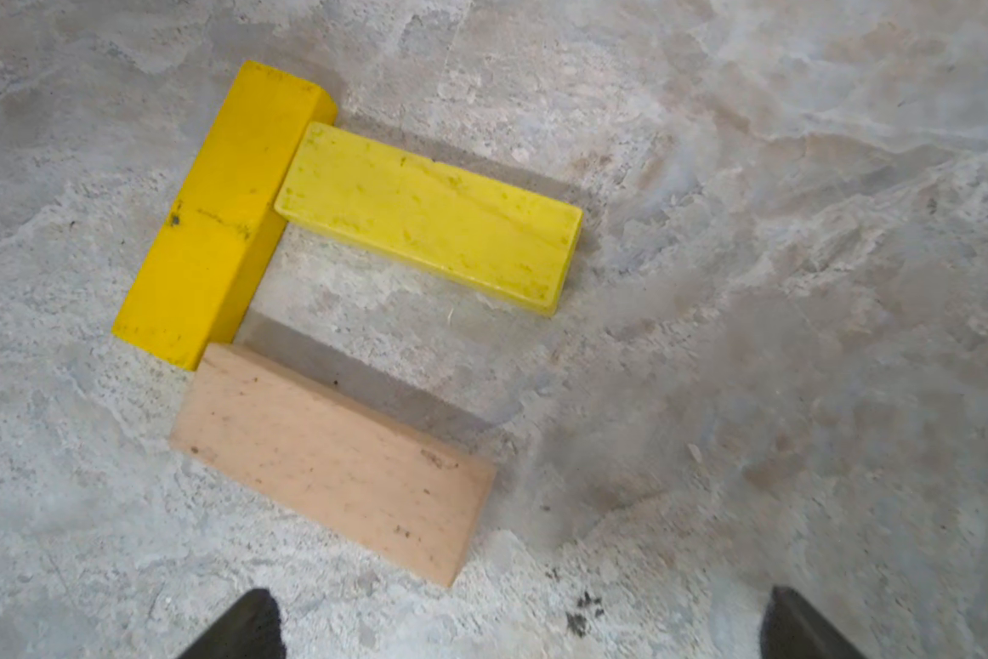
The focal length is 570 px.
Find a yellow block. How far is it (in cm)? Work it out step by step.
Pixel: (494, 236)
Endpoints: (289, 169), (569, 263)
Size in the image = √((569 - 289)² + (263 - 169)²) = 295 px
True size ≈ 9.1 cm
Distance = focal length × true size / size in the image = 570 × 9.1 / 295 = 17.6 cm
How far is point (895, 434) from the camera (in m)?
0.16
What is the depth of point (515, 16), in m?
0.20
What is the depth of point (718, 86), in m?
0.18
